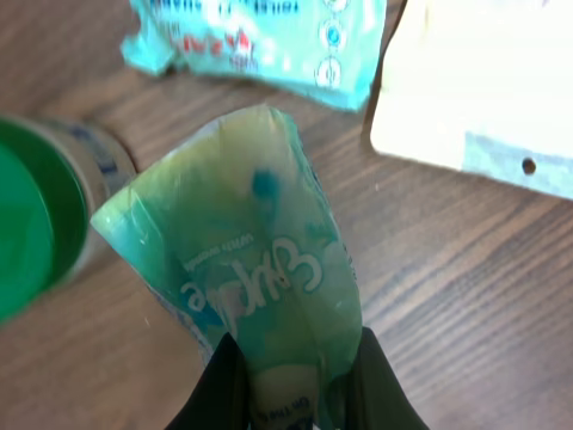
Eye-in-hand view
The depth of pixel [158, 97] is 19 centimeters.
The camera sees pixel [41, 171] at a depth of 12 centimeters.
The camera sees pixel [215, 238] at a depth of 8 centimeters.
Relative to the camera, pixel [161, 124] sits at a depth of 19 centimeters.
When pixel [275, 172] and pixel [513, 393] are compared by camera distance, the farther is pixel [513, 393].
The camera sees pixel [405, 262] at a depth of 21 centimeters.
